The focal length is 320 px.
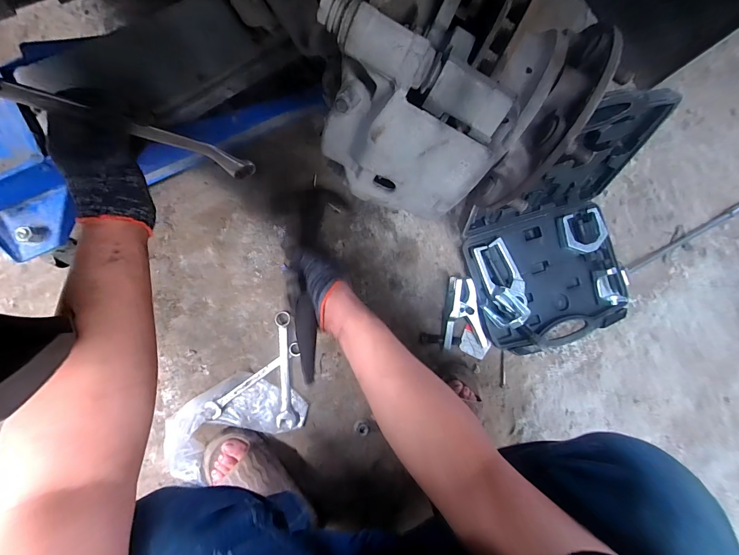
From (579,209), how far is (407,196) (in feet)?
1.887

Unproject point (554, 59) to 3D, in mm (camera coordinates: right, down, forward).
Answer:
(162, -190, 284)

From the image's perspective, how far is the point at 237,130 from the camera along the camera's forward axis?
2.080 feet

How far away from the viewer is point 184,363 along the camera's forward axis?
620 mm

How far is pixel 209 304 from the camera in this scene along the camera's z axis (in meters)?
0.626

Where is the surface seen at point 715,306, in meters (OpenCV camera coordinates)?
(0.805, 0.067, 0.755)

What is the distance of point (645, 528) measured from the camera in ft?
0.865

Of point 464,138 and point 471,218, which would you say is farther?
point 471,218

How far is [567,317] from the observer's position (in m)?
0.693

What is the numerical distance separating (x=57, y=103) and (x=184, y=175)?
1.203 ft

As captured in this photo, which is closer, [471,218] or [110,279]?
[110,279]

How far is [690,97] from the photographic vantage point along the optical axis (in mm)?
794

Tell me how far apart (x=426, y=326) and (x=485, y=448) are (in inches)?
13.24

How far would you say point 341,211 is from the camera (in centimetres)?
67.1

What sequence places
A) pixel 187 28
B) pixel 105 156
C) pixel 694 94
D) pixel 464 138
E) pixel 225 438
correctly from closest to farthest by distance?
1. pixel 464 138
2. pixel 105 156
3. pixel 187 28
4. pixel 225 438
5. pixel 694 94

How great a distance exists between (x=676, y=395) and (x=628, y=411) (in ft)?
0.396

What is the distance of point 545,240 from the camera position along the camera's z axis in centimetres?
69.6

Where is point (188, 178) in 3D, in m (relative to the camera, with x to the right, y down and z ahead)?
(-0.357, -0.196, 0.641)

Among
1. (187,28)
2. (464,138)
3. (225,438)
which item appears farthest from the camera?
(225,438)

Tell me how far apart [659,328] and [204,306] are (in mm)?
965

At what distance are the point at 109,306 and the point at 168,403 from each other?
0.395 meters

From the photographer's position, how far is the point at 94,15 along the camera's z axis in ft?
2.117

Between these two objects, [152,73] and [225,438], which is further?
[225,438]
